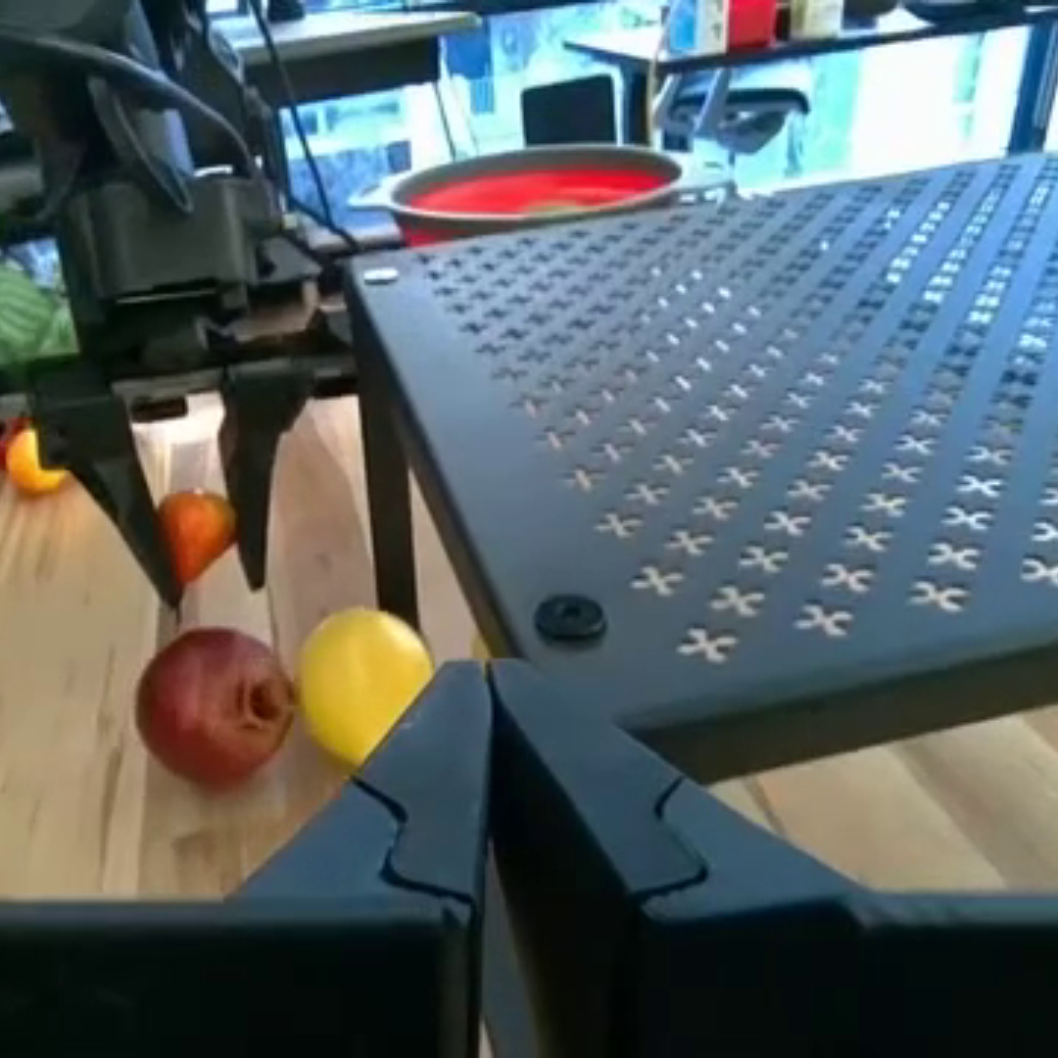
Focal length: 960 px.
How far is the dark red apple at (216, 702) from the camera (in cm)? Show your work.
Actual size ≈ 4.5 cm
Edges: (160, 759), (268, 651)
Size in pixels = sqrt((268 - 160)^2 + (759 - 651)^2) = 153 px
Depth = focal length * actual size / size in pixels = 960 * 4.5 / 153 = 28.2 cm
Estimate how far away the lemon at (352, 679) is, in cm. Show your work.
Actual size ≈ 4.3 cm
Edges: (312, 730), (400, 620)
Size in pixels = sqrt((400 - 312)^2 + (730 - 620)^2) = 141 px
Depth = focal length * actual size / size in pixels = 960 * 4.3 / 141 = 29.3 cm
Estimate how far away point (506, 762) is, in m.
0.09
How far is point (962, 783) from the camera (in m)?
0.28
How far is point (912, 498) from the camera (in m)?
0.15
